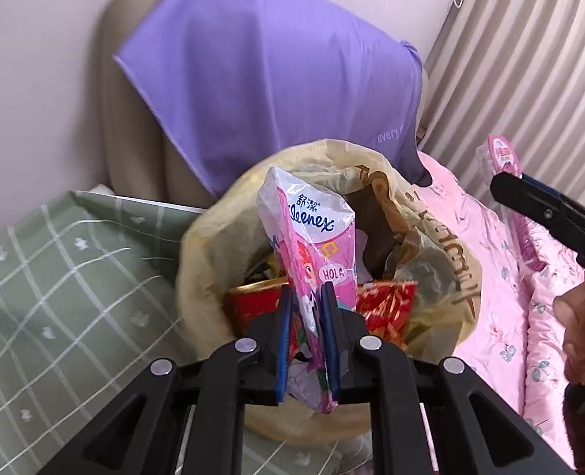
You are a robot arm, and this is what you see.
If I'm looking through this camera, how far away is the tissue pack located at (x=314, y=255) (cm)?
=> 12.9 centimeters
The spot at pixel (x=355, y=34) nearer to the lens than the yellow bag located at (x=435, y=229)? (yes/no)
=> no
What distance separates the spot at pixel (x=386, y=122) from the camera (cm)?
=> 58.3 centimeters
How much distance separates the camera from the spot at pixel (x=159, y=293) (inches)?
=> 9.2 inches
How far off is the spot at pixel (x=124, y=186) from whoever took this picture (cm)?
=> 25.3 centimeters
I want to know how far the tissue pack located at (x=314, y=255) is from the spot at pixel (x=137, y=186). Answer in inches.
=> 9.0 inches
